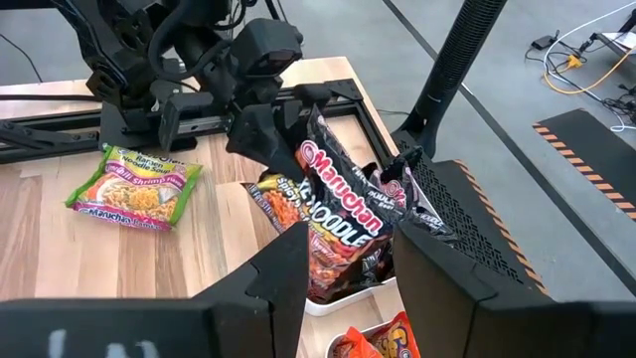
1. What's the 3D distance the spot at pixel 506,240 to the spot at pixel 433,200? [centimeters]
85.5 cm
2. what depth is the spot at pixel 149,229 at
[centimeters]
43.5 cm
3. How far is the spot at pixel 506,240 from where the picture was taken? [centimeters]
146.9 cm
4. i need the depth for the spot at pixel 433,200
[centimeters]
85.6 cm
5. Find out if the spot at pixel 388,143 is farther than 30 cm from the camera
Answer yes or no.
Yes
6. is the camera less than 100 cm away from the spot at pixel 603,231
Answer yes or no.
No
